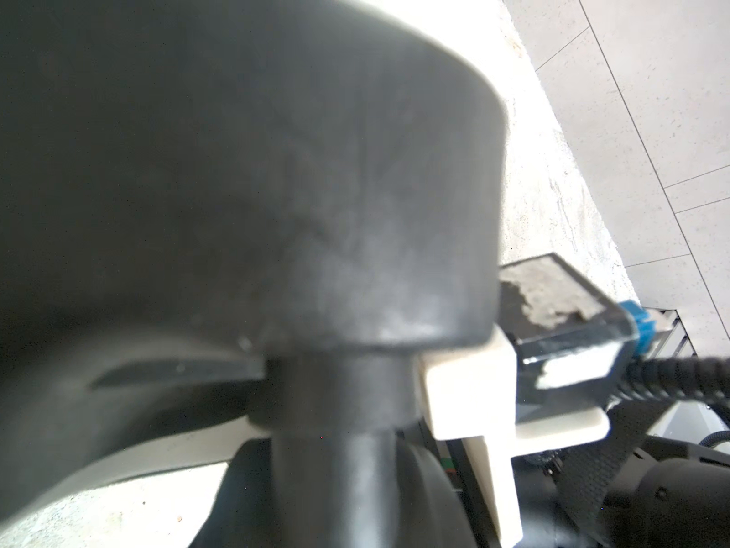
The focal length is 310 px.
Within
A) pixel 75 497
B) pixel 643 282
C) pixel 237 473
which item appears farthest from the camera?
pixel 643 282

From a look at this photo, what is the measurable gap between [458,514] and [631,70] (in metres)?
0.591

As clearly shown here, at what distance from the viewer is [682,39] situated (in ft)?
1.402

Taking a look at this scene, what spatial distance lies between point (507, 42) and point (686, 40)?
0.188m

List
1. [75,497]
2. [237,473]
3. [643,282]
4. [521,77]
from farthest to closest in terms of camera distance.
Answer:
[643,282] > [521,77] > [75,497] > [237,473]

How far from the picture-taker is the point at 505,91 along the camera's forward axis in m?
0.438

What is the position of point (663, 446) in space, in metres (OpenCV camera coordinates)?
(0.125, 0.068, 0.144)

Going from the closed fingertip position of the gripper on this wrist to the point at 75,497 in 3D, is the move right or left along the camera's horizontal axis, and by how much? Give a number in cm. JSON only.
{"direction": "left", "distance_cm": 15.8}

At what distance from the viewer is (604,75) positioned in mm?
482

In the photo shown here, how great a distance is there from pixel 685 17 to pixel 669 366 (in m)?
0.533

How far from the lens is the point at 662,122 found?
466mm

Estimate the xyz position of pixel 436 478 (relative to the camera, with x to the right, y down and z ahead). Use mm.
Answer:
(15, 40, 65)

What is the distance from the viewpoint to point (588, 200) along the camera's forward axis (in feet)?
1.615

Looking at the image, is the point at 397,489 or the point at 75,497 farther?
the point at 75,497

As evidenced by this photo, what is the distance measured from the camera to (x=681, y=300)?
1.789ft

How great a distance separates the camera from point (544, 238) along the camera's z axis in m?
0.428

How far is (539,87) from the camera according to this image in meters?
0.480

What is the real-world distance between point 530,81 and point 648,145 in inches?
7.10

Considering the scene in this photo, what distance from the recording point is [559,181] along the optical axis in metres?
0.464

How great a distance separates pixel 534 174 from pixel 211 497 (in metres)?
0.483

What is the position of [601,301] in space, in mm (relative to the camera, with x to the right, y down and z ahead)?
(53, 6, 77)

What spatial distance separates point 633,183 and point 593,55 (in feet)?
0.582

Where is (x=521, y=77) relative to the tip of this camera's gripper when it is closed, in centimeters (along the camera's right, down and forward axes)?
(22.1, -30.2, 37.1)

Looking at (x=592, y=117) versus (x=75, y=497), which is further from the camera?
(x=592, y=117)

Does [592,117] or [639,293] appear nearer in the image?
[592,117]

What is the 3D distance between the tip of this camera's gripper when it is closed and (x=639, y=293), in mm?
667

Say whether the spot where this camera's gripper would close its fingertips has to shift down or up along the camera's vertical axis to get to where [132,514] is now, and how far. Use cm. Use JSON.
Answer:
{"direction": "down", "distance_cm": 8.4}
